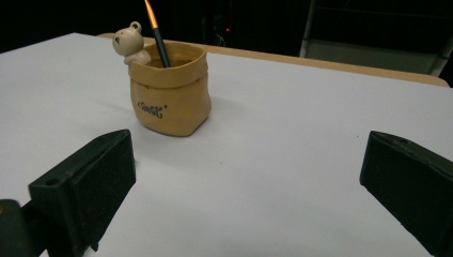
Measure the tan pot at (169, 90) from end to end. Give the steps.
Real size ≈ 10.2 cm
Endpoints: (166, 43), (174, 135)
Size in the image = √((174 − 166)² + (135 − 43)²) = 92 px
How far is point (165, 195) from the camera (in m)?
0.185
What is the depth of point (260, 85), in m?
0.338
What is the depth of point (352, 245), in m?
0.149
